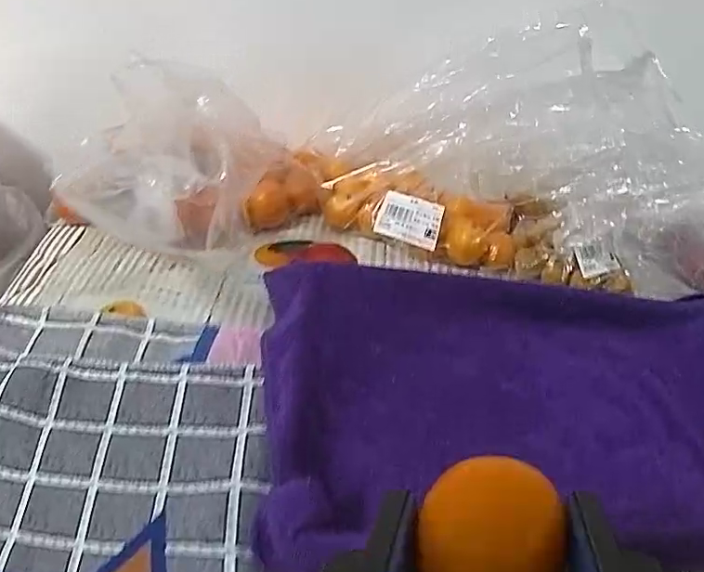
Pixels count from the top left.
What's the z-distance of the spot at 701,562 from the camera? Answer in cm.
That's 25.2 centimeters.
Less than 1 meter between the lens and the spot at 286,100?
yep
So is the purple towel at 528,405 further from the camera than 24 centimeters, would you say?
yep
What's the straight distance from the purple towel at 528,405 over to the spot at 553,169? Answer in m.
roughly 0.223 meters
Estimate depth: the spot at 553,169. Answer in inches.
18.4 inches from the camera.
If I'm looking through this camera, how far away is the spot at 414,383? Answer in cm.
The spot at 414,383 sits about 35.7 centimeters away.
